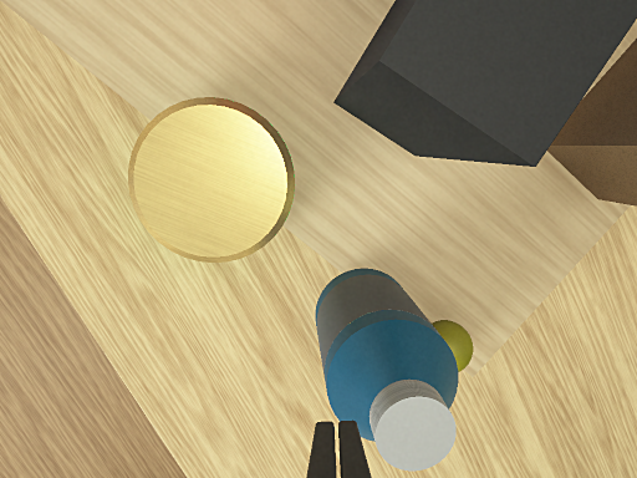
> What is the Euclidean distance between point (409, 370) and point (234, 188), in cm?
12.4
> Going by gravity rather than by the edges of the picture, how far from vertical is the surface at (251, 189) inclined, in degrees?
90
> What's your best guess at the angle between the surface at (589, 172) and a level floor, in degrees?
90
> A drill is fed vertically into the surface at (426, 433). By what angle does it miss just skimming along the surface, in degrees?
90
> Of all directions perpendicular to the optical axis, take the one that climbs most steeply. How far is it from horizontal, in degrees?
12
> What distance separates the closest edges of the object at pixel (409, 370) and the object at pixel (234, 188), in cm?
4.7
